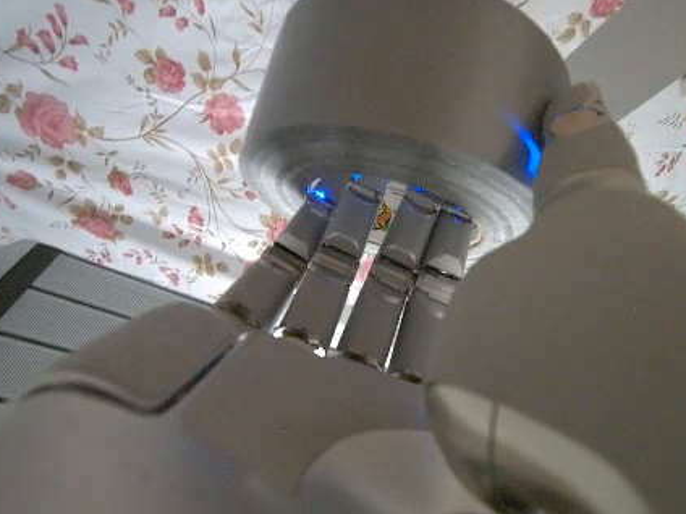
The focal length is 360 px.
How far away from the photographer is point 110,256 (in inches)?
28.90

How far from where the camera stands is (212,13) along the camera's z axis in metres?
0.532

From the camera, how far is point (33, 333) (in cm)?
125.6

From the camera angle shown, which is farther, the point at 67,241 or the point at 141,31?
the point at 67,241

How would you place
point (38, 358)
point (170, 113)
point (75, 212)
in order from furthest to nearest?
point (38, 358)
point (75, 212)
point (170, 113)

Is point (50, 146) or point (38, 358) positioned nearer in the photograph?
point (50, 146)

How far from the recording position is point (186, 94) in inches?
23.10

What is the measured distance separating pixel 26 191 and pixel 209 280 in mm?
320

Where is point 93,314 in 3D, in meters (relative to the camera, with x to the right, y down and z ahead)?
(-0.917, 0.200, 1.400)

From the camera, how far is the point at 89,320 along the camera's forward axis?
137.8 cm

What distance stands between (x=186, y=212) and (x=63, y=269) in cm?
110.5

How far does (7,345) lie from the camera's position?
1.198 metres

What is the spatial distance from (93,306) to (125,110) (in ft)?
3.564

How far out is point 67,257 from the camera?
4.909ft

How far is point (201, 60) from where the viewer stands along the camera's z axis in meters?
0.562

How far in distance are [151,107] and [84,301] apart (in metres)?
1.120

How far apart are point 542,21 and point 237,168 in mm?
527

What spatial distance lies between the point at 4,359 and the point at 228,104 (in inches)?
45.22

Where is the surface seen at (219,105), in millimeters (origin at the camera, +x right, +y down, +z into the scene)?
(-191, -218, 593)

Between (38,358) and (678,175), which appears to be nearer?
(678,175)

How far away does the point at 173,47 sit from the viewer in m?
0.554

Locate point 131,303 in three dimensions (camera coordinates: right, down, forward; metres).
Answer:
(-0.845, 0.176, 1.519)

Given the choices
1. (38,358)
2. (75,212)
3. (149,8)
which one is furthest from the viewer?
(38,358)
